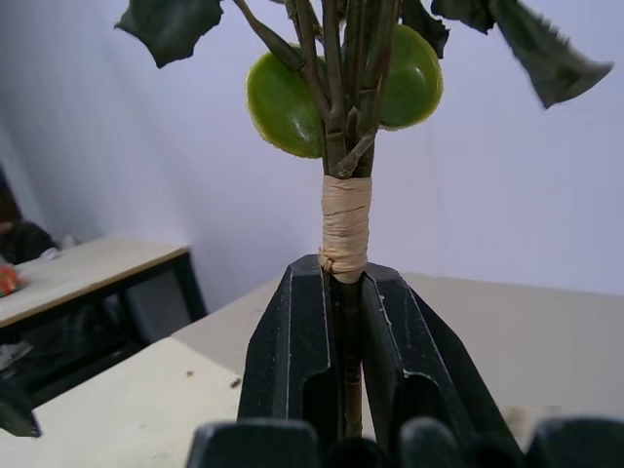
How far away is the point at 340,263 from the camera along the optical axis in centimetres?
8.5

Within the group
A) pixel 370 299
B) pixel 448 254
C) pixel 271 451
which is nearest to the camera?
pixel 271 451

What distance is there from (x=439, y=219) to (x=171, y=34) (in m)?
0.675

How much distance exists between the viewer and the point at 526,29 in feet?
0.258

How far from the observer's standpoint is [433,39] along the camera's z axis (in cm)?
9.4

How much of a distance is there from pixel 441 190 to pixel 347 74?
64.6 cm

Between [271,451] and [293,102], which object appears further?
[293,102]

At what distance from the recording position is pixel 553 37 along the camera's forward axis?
0.077m

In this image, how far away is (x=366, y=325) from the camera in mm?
77

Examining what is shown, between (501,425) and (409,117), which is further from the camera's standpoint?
(409,117)

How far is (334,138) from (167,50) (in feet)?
0.144

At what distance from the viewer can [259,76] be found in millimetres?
86

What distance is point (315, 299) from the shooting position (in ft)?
0.236

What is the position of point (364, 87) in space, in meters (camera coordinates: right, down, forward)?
(0.011, -0.030, 0.078)

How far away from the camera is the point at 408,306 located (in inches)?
2.80

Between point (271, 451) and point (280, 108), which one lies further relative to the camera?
point (280, 108)

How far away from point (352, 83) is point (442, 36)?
0.035 metres

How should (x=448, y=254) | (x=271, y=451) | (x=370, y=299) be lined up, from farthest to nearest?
(x=448, y=254) → (x=370, y=299) → (x=271, y=451)

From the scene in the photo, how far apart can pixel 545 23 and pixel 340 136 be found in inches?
1.80

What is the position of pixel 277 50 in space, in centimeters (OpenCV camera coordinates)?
(-0.7, -4.0, 8.3)

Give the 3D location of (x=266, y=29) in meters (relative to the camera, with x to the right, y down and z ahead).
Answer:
(-0.009, -0.045, 0.085)

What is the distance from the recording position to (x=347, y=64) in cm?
7.7
